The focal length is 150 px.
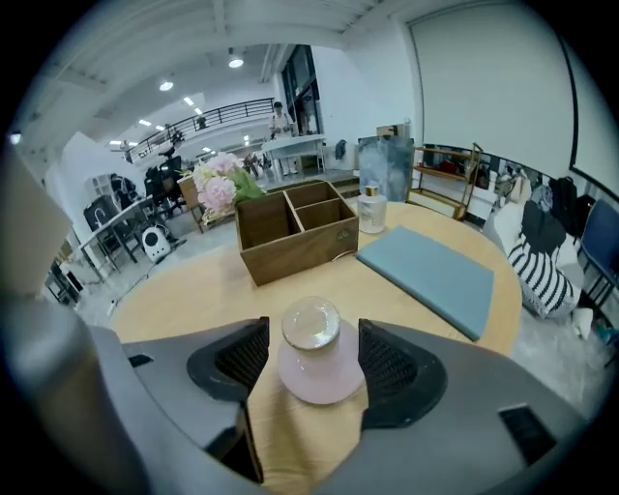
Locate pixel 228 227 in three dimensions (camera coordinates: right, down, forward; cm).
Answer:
(-112.6, -28.3, 178.2)

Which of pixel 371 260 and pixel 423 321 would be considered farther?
pixel 371 260

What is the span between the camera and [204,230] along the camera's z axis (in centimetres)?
182.2

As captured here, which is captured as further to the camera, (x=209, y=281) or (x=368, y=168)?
(x=368, y=168)

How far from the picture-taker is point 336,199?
0.261 m

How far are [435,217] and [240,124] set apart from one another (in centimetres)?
774.3

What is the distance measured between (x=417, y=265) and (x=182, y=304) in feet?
1.427

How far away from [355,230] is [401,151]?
1848mm

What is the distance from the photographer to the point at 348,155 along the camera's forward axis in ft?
8.138

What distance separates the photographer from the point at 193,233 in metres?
1.845

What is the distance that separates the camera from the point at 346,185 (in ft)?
7.572

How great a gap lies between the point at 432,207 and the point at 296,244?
5.812 feet

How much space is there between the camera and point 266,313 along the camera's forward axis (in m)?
0.193

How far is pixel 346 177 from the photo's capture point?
2.397 metres

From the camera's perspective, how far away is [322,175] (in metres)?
2.536

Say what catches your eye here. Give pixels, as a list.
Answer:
- small pink container [311, 367]

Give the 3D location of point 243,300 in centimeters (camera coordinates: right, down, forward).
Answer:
(-11.3, 8.4, 21.7)

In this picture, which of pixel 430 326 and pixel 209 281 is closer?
pixel 430 326
